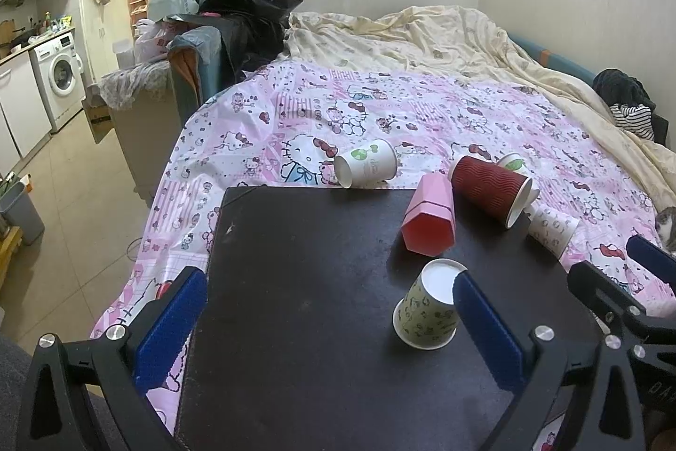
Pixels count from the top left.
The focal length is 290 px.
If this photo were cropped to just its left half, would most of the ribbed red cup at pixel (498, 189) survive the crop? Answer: no
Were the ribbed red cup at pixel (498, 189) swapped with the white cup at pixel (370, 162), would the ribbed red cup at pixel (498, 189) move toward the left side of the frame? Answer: yes
